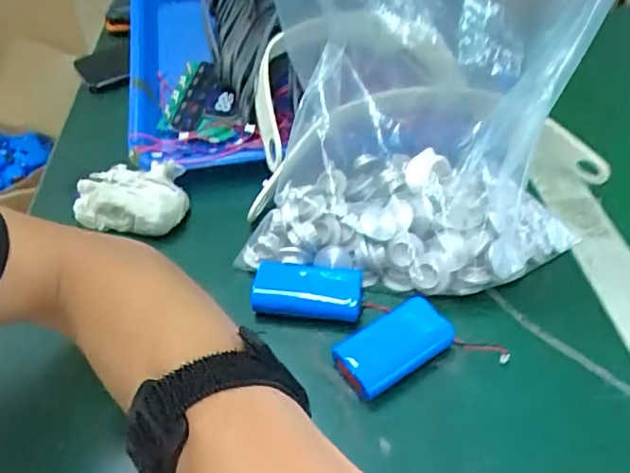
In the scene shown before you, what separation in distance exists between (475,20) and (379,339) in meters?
0.188

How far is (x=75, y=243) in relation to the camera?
283 millimetres

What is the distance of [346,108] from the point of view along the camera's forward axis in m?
0.429

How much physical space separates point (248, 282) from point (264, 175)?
0.097 m

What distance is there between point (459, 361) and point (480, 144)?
0.132 m

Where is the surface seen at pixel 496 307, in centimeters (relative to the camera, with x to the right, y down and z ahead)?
(11.4, 4.5, 35.8)

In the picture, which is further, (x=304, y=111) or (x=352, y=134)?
(x=352, y=134)

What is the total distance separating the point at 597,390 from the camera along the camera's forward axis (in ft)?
1.051

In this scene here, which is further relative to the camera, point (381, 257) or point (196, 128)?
point (196, 128)

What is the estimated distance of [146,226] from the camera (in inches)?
15.88

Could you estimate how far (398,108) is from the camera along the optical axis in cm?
44.7

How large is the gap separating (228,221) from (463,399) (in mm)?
199

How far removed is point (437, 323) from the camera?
339 millimetres

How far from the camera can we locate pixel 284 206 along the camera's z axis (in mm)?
385

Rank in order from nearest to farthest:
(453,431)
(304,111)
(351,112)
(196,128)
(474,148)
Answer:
1. (453,431)
2. (474,148)
3. (304,111)
4. (351,112)
5. (196,128)

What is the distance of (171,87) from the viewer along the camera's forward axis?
503 mm

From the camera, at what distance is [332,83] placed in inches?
15.30

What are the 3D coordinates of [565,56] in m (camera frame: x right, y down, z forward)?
(0.129, -0.093, 0.294)

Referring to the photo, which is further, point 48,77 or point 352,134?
point 48,77

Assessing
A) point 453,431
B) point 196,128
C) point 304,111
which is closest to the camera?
point 453,431

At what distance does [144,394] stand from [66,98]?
971 millimetres

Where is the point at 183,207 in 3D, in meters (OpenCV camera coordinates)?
(-0.097, -0.021, 0.417)

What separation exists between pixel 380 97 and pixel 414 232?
122mm
